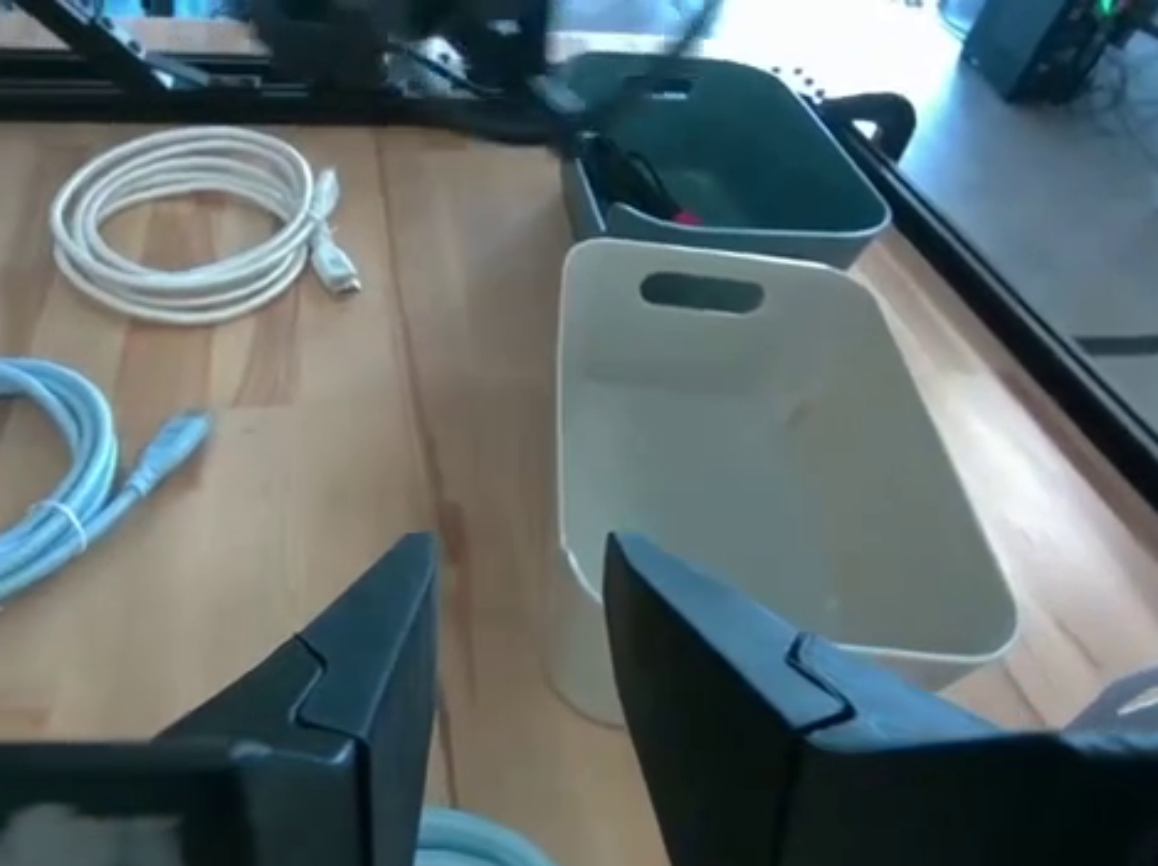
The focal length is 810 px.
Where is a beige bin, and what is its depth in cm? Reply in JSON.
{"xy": [761, 470], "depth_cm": 38.2}
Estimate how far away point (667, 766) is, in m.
0.09
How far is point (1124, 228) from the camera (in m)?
2.35
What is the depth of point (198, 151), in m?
0.50
